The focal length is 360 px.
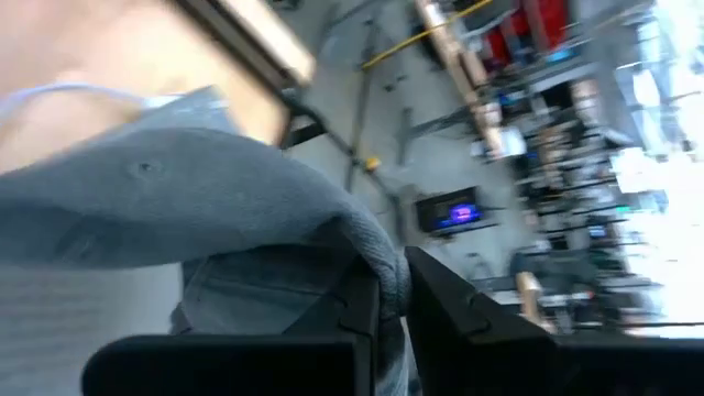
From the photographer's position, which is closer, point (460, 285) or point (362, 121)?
point (460, 285)

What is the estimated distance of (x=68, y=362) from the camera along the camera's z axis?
35.2cm

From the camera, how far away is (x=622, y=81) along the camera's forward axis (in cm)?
449.8

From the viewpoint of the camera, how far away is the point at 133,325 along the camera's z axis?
407mm

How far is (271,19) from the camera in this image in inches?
28.73

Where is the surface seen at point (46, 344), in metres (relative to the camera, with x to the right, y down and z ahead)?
(-0.297, 0.139, 0.343)

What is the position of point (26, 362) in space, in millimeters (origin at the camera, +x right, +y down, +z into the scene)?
(-303, 150, 329)

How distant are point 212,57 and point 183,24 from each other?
0.06m

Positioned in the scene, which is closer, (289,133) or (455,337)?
(455,337)

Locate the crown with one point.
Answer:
(166, 209)

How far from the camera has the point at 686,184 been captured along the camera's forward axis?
4.12 m

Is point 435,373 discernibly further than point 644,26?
No

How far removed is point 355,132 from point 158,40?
6.931ft

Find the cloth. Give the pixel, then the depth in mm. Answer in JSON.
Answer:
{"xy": [380, 270], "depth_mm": 87}

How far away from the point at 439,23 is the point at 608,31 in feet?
12.15

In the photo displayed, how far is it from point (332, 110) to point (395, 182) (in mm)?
855

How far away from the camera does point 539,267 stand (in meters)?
3.70

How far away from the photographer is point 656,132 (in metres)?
4.36

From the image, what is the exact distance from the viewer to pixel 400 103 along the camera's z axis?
338.5 cm
